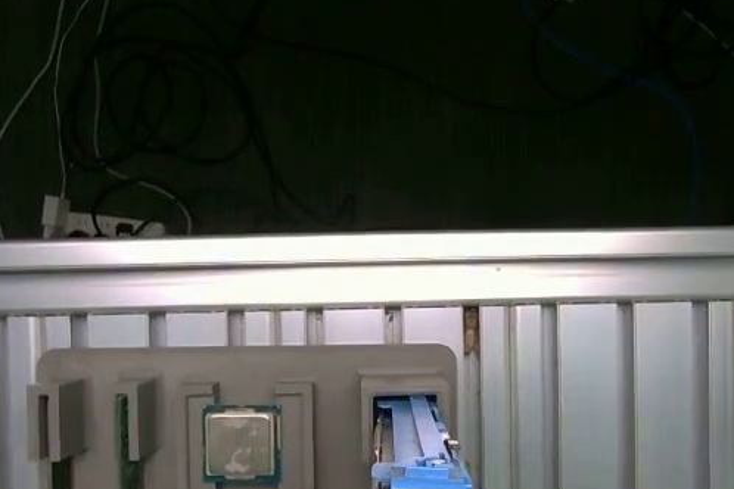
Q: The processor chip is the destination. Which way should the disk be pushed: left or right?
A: left
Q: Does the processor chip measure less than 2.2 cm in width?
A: no
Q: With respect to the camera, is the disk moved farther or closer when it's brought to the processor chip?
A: farther
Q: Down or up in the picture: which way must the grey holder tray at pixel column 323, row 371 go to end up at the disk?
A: down
